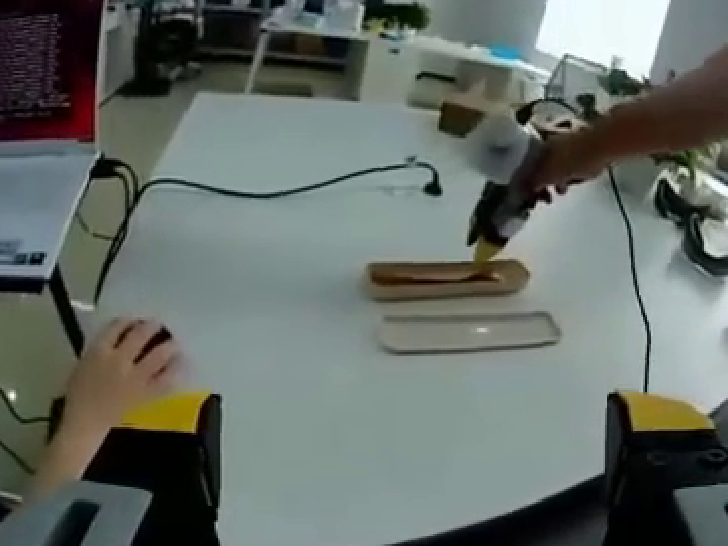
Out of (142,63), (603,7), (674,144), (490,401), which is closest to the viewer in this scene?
(674,144)

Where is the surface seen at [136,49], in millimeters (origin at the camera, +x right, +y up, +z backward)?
(-2555, 2216, -3660)

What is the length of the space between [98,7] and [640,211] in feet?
3.940

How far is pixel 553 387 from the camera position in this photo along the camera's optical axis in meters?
0.451

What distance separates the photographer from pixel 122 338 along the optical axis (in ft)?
1.218

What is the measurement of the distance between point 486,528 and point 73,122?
0.661m

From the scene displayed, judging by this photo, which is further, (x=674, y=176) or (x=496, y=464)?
(x=674, y=176)

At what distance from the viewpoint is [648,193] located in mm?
977

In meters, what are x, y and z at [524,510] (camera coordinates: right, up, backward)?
(0.135, -0.225, -0.330)

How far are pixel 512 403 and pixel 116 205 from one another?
235.9cm

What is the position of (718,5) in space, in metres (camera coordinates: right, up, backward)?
(2.348, 1.717, -1.672)

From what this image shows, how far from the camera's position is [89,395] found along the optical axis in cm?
30.7

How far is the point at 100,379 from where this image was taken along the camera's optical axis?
0.322 m

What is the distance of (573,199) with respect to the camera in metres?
0.909

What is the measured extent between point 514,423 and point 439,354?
0.388 ft

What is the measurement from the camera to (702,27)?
6.128ft

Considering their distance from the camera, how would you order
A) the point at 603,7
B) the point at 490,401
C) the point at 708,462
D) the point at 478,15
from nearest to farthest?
1. the point at 708,462
2. the point at 490,401
3. the point at 603,7
4. the point at 478,15

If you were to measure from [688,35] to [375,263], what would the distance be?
3.109 metres

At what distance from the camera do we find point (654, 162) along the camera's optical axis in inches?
36.22

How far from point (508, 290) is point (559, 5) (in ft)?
14.661

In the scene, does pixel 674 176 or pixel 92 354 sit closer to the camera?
pixel 92 354

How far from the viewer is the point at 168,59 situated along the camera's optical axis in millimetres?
3965

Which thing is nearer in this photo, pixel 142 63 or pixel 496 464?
pixel 496 464
